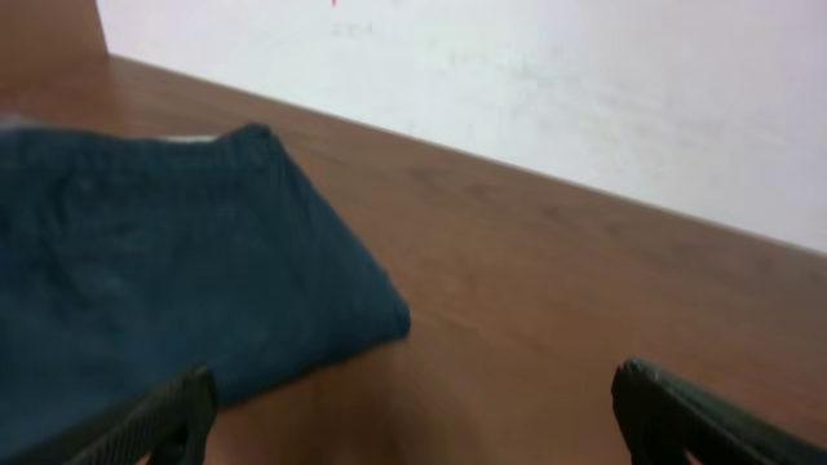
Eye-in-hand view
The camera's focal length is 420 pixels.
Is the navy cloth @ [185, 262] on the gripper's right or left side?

For the navy cloth @ [185, 262], it's left.

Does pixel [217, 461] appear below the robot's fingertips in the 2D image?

Yes.

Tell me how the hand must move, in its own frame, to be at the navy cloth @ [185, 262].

The gripper should go 17.9 centimeters to the left, 9.1 centimeters down and 20.9 centimeters forward.

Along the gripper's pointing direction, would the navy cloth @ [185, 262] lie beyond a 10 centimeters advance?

yes

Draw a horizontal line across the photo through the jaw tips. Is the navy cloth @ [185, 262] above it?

Yes.

